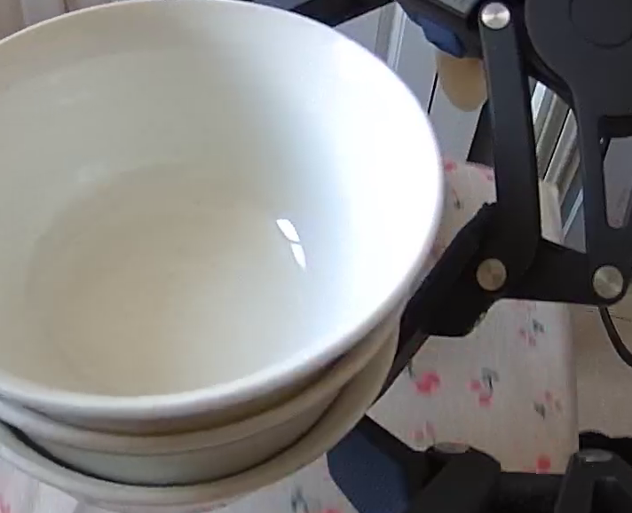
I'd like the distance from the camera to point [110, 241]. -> About 14.5 cm.
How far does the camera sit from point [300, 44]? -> About 14.1 cm.
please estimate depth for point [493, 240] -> About 14.4 cm.
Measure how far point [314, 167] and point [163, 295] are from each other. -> About 4.4 cm.
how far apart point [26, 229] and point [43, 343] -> About 2.7 cm.
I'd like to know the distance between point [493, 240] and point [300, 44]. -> About 6.0 cm.
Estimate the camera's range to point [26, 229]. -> About 13.3 cm.
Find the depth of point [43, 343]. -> About 12.4 cm.
